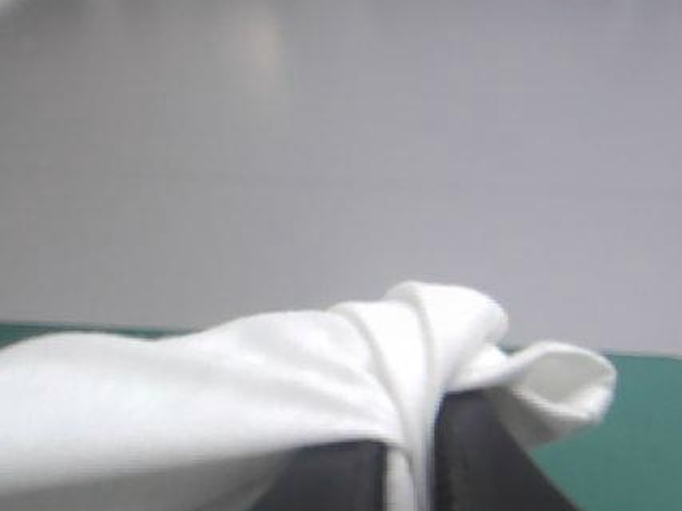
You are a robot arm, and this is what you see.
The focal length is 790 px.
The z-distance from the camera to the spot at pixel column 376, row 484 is 3in.
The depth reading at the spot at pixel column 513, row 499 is 3in.
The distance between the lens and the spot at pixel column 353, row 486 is 3in.
